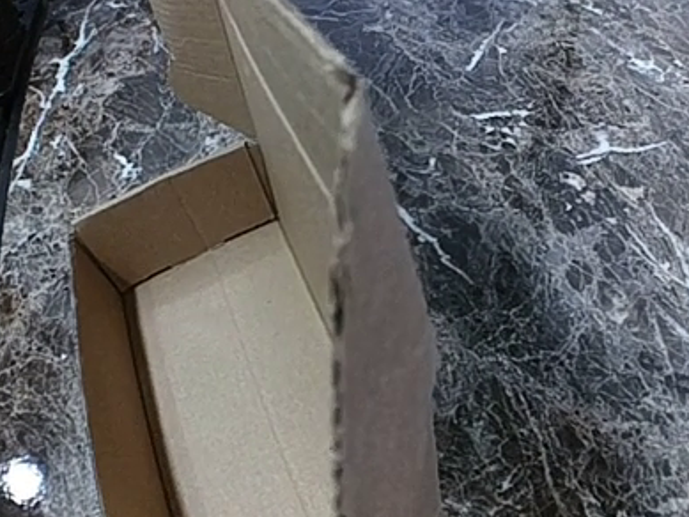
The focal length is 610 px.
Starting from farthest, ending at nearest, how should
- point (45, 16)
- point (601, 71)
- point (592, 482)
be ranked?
point (45, 16) > point (601, 71) > point (592, 482)

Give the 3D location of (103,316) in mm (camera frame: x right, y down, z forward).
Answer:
(-107, 25, 254)

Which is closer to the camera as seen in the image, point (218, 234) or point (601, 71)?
point (218, 234)

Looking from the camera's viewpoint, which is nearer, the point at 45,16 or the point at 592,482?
the point at 592,482

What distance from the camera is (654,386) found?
243 mm

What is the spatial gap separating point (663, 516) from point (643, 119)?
26.3cm

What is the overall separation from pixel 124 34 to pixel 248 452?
387 mm

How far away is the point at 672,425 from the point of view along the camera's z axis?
0.230 m

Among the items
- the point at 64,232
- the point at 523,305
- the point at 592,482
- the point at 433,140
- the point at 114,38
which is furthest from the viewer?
the point at 114,38

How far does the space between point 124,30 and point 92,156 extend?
0.568 feet

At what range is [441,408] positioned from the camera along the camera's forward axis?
0.246 m

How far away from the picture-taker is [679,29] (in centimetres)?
44.6

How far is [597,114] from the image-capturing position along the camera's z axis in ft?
1.206

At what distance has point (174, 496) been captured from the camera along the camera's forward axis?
0.224m

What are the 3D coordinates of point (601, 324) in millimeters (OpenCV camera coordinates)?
(120, 32, 266)

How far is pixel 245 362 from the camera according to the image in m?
0.260

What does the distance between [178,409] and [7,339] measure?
108mm

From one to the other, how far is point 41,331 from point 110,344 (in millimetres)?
63

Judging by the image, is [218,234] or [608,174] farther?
[608,174]

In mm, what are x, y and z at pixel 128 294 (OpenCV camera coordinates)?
(-107, 18, 287)

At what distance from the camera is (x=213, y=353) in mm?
263

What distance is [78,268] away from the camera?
0.816 ft

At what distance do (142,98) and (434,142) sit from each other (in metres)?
0.208
